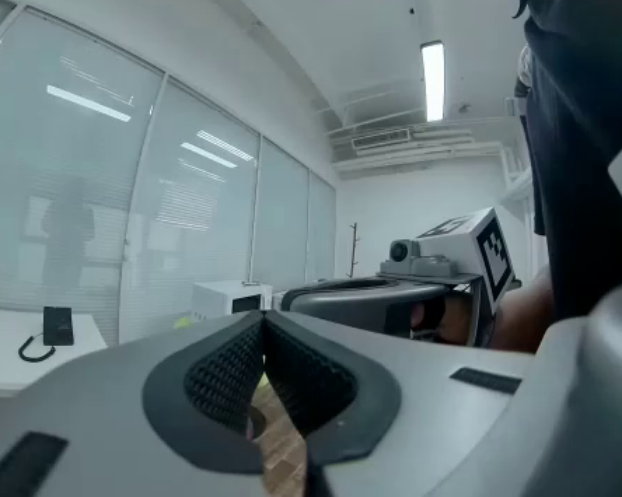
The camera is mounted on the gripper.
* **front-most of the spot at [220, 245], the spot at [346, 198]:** The spot at [220, 245].
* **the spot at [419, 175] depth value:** 3.3 m.
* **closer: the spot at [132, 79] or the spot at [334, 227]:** The spot at [132, 79].
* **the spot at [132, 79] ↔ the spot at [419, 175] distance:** 3.9 m.
